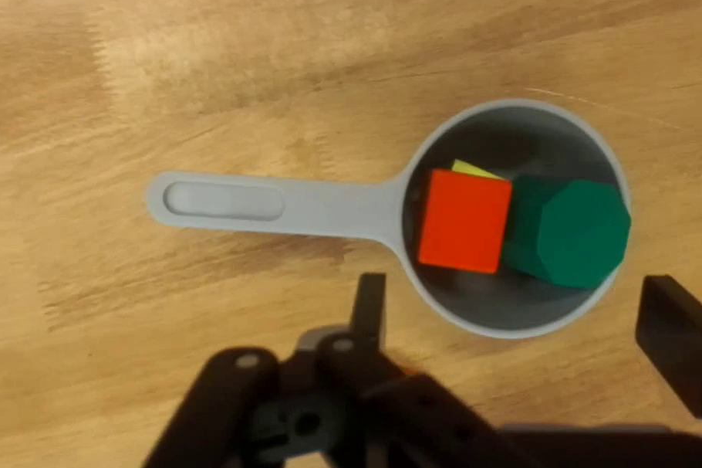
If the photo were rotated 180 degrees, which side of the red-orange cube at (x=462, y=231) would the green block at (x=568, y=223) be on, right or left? Left
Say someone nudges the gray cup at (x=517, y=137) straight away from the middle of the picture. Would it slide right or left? Right
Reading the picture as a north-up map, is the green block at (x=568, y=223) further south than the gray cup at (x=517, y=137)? Yes
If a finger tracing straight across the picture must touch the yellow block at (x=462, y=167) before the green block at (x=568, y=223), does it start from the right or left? Left
